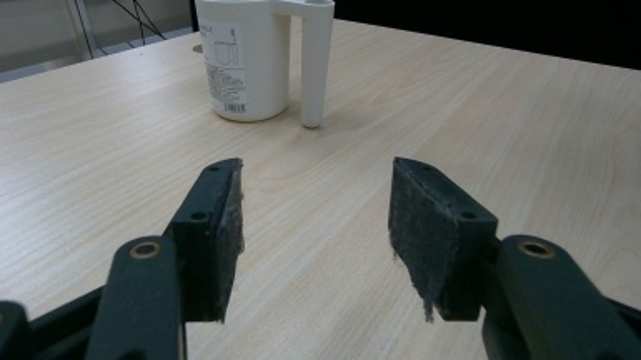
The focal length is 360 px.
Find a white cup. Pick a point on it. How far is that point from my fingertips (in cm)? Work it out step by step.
Where the fingertips would meet: at (318, 184), depth ~ 11.4 cm
White cup: at (245, 14), depth ~ 25.8 cm
Forward = object depth - fingertip depth = 25.8 - 11.4 = 14.4 cm
Right of the fingertips ~ -4.0 cm
Down from the fingertips ~ -11.2 cm
Total distance = sqrt(forward**2 + right**2 + down**2) = sqrt(14.4**2 + (-4.0)**2 + (-11.2)**2) = 18.7 cm
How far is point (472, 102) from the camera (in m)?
0.348
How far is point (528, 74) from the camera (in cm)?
41.3
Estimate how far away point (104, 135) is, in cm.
29.3
